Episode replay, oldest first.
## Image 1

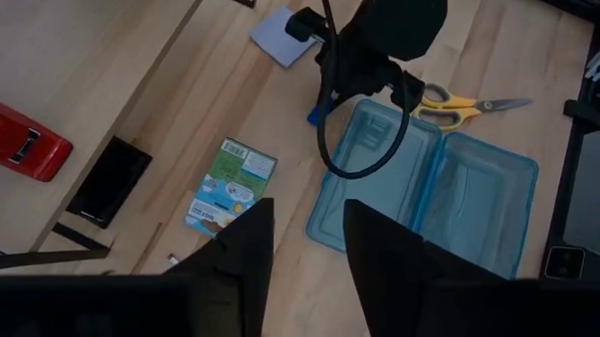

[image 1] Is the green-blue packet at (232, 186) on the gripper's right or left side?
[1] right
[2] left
2
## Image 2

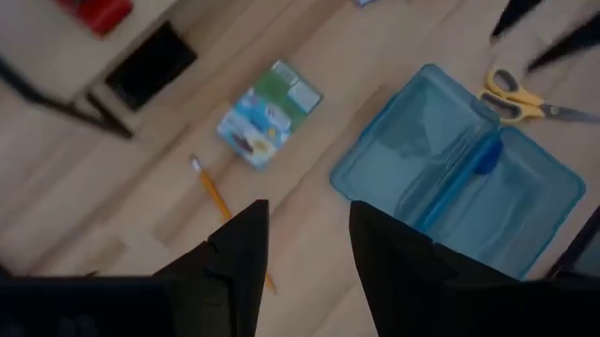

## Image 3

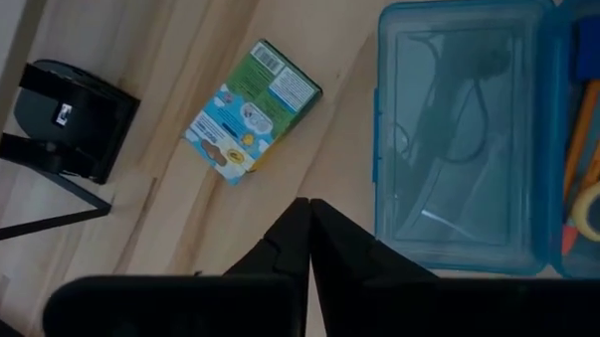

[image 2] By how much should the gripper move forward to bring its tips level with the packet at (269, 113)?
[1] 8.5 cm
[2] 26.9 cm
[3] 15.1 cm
2
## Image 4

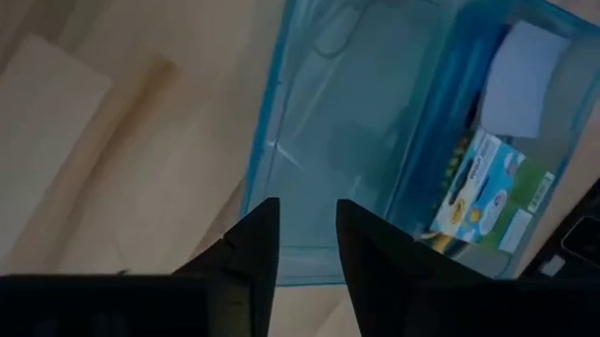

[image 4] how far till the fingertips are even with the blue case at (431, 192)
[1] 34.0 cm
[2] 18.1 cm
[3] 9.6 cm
3
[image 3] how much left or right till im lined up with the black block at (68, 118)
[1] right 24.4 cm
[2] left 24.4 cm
2
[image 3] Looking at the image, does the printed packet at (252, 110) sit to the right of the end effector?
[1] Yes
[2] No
2
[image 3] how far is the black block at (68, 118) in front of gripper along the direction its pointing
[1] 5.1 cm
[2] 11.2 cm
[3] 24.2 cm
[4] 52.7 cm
3
